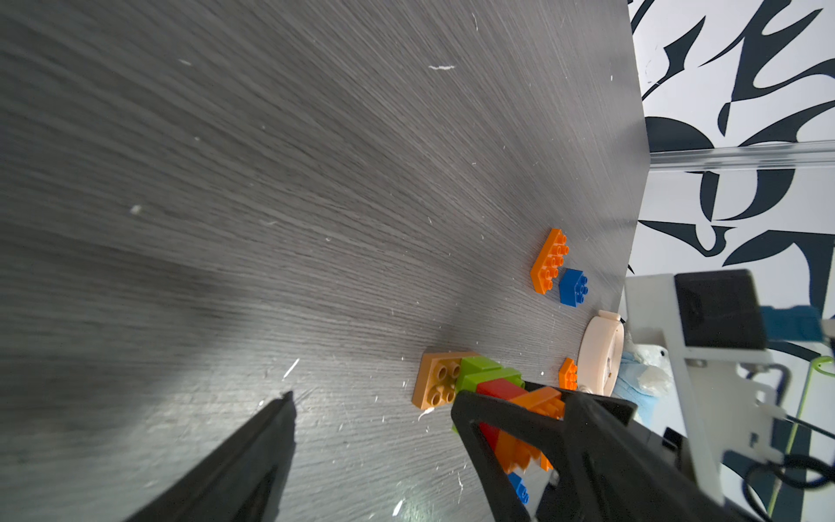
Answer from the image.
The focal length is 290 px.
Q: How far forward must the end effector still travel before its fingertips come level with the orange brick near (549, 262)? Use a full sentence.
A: The along-axis distance from the fingertips to the orange brick near (549, 262) works out to 20.6 centimetres.
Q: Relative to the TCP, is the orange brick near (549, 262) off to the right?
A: Yep.
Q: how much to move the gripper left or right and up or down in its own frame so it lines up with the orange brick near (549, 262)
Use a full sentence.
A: The alignment correction needed for the orange brick near (549, 262) in gripper coordinates is 13.2 centimetres to the right and 5.9 centimetres down.
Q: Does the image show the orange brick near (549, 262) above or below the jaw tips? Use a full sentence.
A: The orange brick near (549, 262) appears above the jaw tips in the image.
